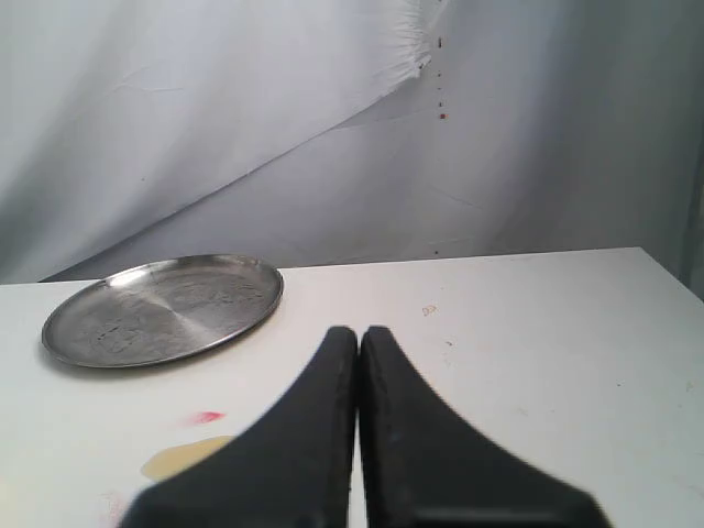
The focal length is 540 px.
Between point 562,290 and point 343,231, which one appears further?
point 343,231

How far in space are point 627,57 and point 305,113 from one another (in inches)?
19.68

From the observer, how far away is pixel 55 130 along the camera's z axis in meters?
0.888

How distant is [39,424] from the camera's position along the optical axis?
0.468 m

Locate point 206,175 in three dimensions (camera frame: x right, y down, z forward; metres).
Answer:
(-0.248, -0.115, 0.933)

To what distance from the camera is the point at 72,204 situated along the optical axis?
37.10 inches

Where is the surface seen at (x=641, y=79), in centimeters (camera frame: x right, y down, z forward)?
(44.3, -24.8, 83.3)

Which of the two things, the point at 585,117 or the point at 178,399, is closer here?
the point at 178,399

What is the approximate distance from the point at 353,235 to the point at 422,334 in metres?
0.453

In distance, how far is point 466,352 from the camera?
51.3 cm

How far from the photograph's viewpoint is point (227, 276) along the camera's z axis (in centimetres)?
71.3

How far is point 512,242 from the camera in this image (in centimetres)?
96.5

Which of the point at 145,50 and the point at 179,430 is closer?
the point at 179,430

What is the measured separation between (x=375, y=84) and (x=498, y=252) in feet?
1.212

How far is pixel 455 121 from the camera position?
2.924 ft

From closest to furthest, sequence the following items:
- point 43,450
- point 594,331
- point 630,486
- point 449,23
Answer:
point 630,486
point 43,450
point 594,331
point 449,23

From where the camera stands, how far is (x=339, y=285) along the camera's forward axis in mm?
670

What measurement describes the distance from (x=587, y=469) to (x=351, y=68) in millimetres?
664

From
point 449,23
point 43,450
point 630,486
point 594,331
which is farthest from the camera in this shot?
point 449,23

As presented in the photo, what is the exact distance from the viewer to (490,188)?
93.0 centimetres

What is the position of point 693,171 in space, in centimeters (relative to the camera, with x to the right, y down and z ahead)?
(54.8, -11.4, 87.6)

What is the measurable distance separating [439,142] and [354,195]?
0.558ft

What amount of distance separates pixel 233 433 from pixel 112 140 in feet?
2.086
